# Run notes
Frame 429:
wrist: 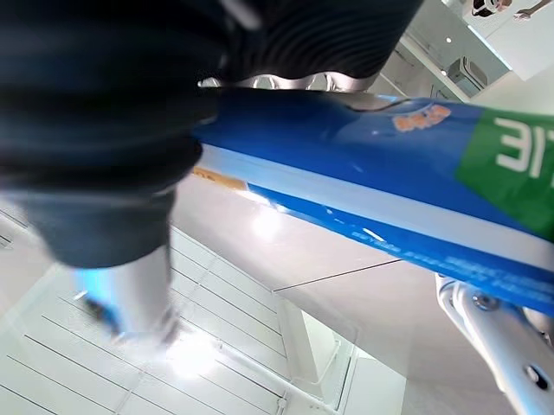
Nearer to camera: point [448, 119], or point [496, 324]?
Point [448, 119]

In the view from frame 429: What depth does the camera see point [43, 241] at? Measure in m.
0.080 meters

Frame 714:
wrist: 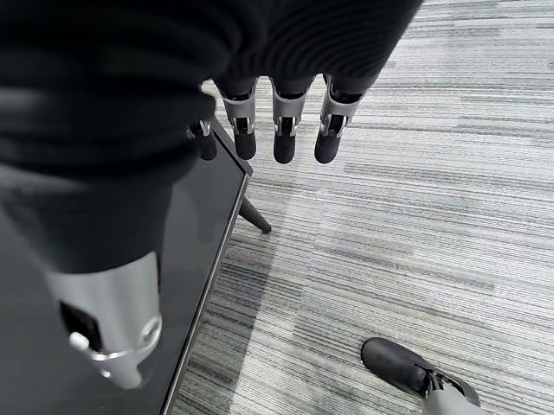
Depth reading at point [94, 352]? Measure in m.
0.074 meters

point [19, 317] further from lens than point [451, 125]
No

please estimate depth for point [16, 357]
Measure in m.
0.195 meters

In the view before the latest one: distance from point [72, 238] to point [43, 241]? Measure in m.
0.013 meters

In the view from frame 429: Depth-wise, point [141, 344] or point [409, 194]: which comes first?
Point [409, 194]

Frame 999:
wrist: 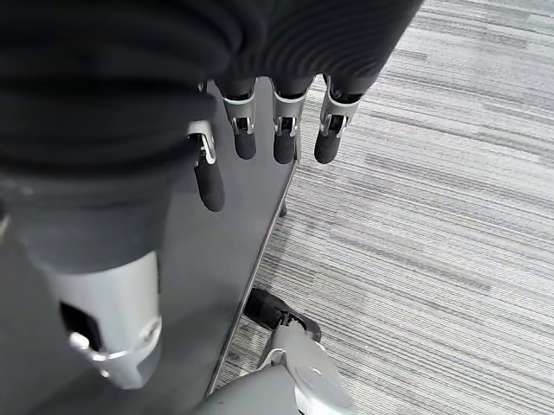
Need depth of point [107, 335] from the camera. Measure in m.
0.077 meters

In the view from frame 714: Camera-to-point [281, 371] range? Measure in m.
0.558 meters

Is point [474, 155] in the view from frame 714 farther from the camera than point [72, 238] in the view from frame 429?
Yes

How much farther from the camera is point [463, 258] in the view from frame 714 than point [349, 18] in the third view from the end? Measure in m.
0.461 meters

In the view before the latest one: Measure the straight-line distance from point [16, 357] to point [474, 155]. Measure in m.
0.778 meters

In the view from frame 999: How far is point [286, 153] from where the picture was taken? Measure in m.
0.190 meters

